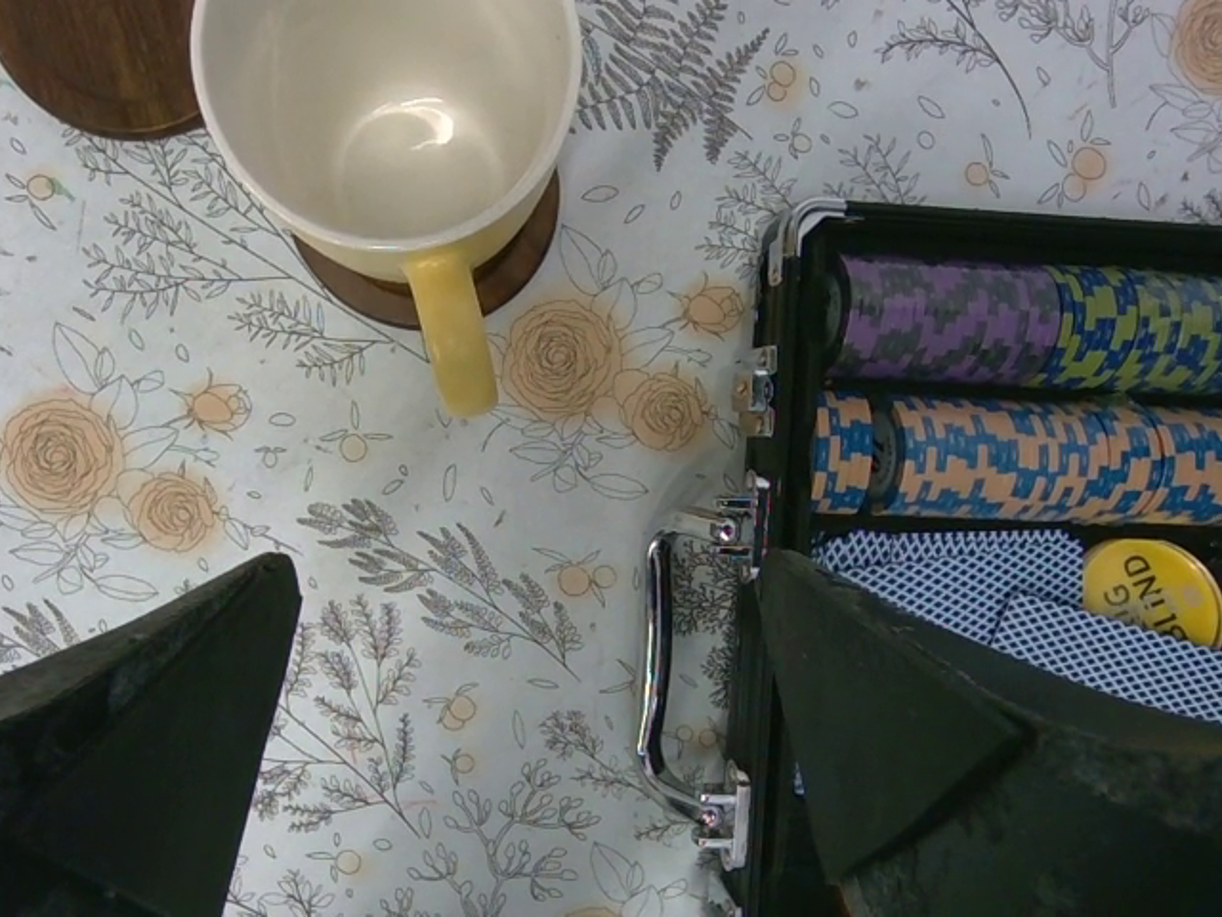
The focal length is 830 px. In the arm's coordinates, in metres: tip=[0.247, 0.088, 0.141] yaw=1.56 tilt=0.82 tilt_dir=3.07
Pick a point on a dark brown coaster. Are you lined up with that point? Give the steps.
Dark brown coaster: at (514, 272)
Spot straight below the gripper: (504, 496)
Gap right in the image ≈ 0.004 m
Gap up in the image ≈ 0.076 m
Image right, in the arm's axes = (cos(yaw), sin(yaw)) = (cos(1.56), sin(1.56)) = (0.011, 1.000)
Image up, in the arm's axes = (-sin(yaw), cos(yaw)) = (-1.000, 0.011)
Move = gap right × image right + gap up × image up = 0.004 × (0.011, 1.000) + 0.076 × (-1.000, 0.011) = (-0.076, 0.005) m
New position = tip + move = (0.247, 0.088) + (-0.076, 0.005) = (0.171, 0.093) m
Distance to move = √((-0.076)² + 0.005²) = 0.076 m
Lined up (within 0.02 m)? 0.076 ≥ 0.02, so no
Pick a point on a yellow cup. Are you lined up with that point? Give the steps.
Yellow cup: at (384, 104)
Spot straight below the gripper: (504, 496)
Gap right in the image ≈ -0.038 m
Gap up in the image ≈ 0.130 m
Image right, in the arm's axes = (cos(yaw), sin(yaw)) = (cos(1.56), sin(1.56)) = (0.011, 1.000)
Image up, in the arm's axes = (-sin(yaw), cos(yaw)) = (-1.000, 0.011)
Move = gap right × image right + gap up × image up = -0.038 × (0.011, 1.000) + 0.130 × (-1.000, 0.011) = (-0.130, -0.037) m
New position = tip + move = (0.247, 0.088) + (-0.130, -0.037) = (0.117, 0.051) m
Distance to move = √((-0.130)² + (-0.037)²) = 0.135 m
Lined up (within 0.02 m)? 0.135 ≥ 0.02, so no
